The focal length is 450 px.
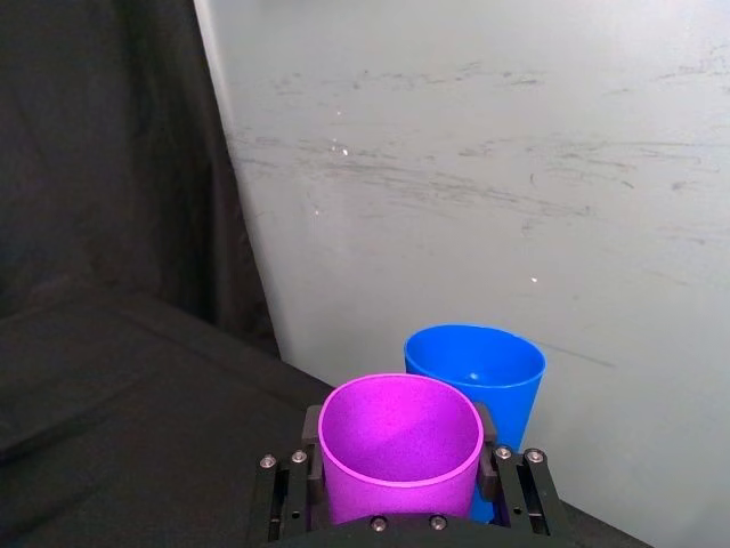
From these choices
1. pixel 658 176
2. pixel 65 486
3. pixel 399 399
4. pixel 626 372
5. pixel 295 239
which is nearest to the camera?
pixel 399 399

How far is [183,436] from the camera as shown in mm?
420

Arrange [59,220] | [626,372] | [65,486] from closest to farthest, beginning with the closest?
[65,486] → [626,372] → [59,220]

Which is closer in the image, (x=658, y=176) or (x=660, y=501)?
(x=658, y=176)

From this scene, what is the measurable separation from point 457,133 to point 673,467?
0.489m

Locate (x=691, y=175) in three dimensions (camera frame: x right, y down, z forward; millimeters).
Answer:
(311, -94, 422)

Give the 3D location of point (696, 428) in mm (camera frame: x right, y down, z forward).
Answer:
(378, 175, 506)

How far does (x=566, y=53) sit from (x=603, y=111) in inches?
2.80

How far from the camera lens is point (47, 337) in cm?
60.7

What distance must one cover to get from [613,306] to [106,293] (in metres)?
0.734

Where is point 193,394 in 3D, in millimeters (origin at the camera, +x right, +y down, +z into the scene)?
(-182, 128, 477)

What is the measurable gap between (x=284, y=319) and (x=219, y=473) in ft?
2.163

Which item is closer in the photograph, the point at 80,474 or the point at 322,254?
the point at 80,474

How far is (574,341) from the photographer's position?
568 millimetres

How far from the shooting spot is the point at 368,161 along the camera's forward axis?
0.688 metres

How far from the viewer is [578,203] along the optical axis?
502 millimetres

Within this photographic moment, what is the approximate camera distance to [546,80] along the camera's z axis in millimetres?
477

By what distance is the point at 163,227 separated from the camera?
81.7 centimetres

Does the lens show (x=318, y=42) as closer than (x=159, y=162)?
Yes

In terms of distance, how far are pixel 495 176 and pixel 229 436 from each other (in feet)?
1.382

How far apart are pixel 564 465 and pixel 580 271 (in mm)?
309

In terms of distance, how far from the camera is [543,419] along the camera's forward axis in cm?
64.5

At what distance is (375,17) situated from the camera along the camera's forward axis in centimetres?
58.9
